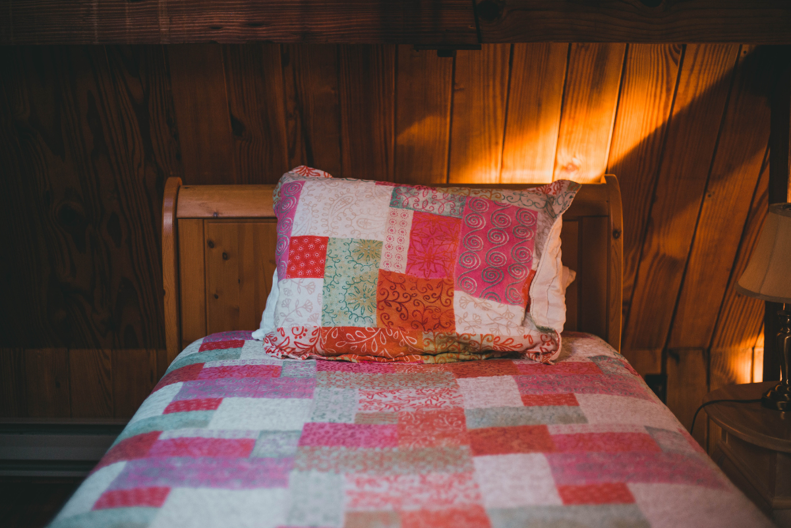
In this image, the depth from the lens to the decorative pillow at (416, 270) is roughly 1.464 meters.
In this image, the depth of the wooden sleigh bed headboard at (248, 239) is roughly 1.706 meters.
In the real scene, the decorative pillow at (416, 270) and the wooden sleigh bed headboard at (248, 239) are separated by 0.483 meters, point to point.
